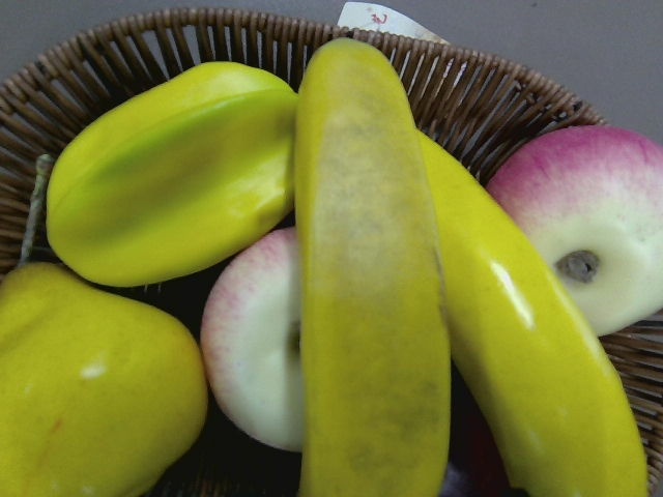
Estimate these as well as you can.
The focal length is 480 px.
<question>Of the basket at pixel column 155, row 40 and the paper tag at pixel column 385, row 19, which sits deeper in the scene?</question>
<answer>the paper tag</answer>
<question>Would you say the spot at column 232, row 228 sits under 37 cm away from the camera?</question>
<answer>yep</answer>
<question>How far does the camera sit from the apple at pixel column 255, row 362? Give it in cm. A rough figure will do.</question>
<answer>14 cm</answer>
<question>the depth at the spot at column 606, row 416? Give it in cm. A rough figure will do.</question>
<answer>13 cm</answer>
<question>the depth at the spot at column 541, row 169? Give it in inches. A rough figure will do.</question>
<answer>7 in</answer>
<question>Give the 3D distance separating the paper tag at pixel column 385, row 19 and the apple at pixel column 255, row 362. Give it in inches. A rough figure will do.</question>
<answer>7 in</answer>
